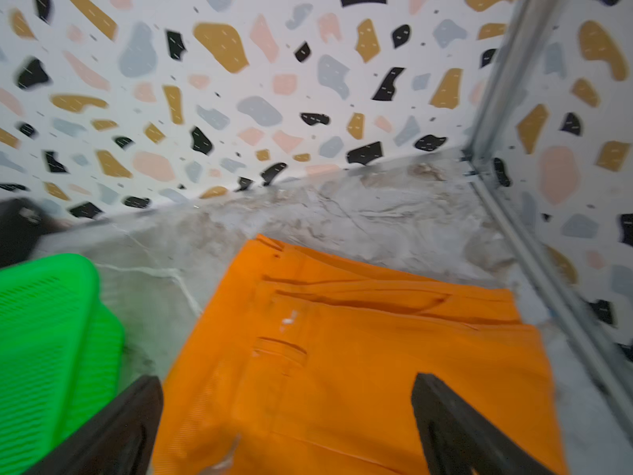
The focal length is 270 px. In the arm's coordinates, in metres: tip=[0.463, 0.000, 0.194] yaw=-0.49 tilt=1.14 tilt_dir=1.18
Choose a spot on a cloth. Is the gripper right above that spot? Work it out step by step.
Cloth: pixel (319, 332)
Where the gripper would land: (328, 429)
Error right in the picture ≈ -0.003 m
Error up in the picture ≈ 0.072 m
Picture right, in the arm's axes = (cos(yaw), sin(yaw)) = (cos(-0.49), sin(-0.49)) = (0.882, -0.471)
Picture up, in the arm's axes = (-sin(yaw), cos(yaw)) = (0.471, 0.882)
Move = error right × picture right + error up × picture up = -0.003 × (0.882, -0.471) + 0.072 × (0.471, 0.882) = (0.031, 0.065) m
Goal = tip + move = (0.463, 0.000) + (0.031, 0.065) = (0.494, 0.065) m
Length of the move = √(0.031² + 0.065²) = 0.072 m
Lined up (within 0.02 m)? 0.072 ≥ 0.02, so no
